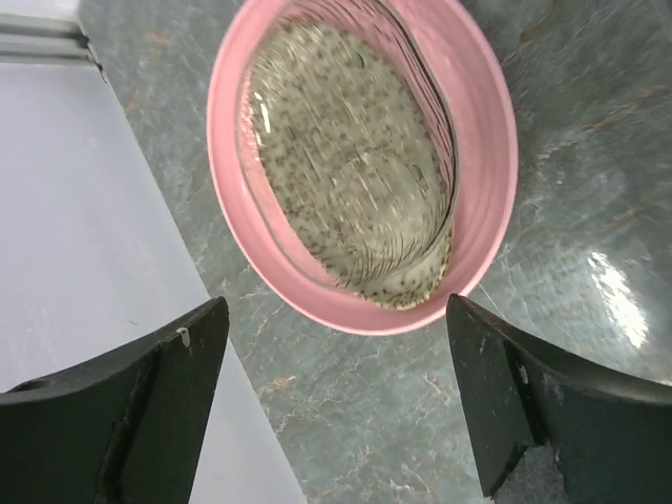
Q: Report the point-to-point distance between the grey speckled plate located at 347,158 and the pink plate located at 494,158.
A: 8.5 centimetres
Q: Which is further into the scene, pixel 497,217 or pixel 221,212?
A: pixel 221,212
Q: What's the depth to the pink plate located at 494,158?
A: 18.2 centimetres
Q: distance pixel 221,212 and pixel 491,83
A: 23.8 centimetres
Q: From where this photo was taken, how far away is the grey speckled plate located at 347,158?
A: 23.6 centimetres
